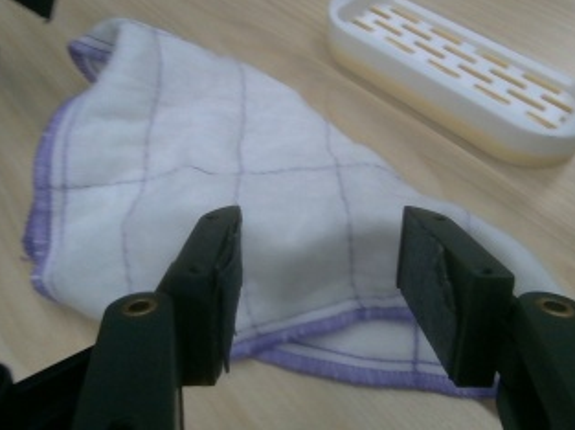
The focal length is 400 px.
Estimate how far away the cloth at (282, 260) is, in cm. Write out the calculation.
Physical span: about 11.7 cm
Opposite edges: (243, 359), (336, 129)
Span in pixels = sqrt((336 - 243)^2 + (359 - 129)^2) = 248 px
Distance from the camera = focal length * physical span / span in pixels = 400 * 11.7 / 248 = 18.9 cm
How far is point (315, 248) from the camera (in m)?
0.15
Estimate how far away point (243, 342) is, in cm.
16.2
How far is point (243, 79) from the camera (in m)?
0.21
